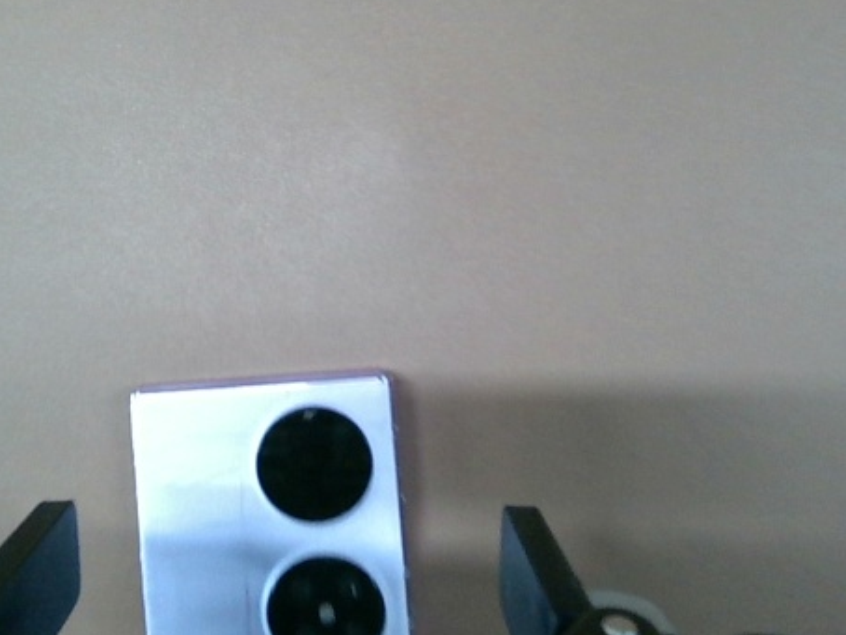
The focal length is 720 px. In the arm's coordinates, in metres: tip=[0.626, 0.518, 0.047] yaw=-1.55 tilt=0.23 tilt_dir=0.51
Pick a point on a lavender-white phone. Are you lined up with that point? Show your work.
Lavender-white phone: pixel (272, 546)
Spot straight below the gripper: (317, 490)
Gap right in the image ≈ -0.012 m
Gap up in the image ≈ -0.016 m
Image right, in the arm's axes = (cos(yaw), sin(yaw)) = (cos(-1.55), sin(-1.55)) = (0.021, -1.000)
Image up, in the arm's axes = (-sin(yaw), cos(yaw)) = (1.000, 0.021)
Move = gap right × image right + gap up × image up = -0.012 × (0.021, -1.000) + (-0.016) × (1.000, 0.021) = (-0.016, 0.012) m
New position = tip + move = (0.626, 0.518) + (-0.016, 0.012) = (0.610, 0.530) m
Length of the move = √((-0.016)² + 0.012²) = 0.02000 m
Lined up (within 0.02 m)? 0.02000 ≥ 0.02, so no
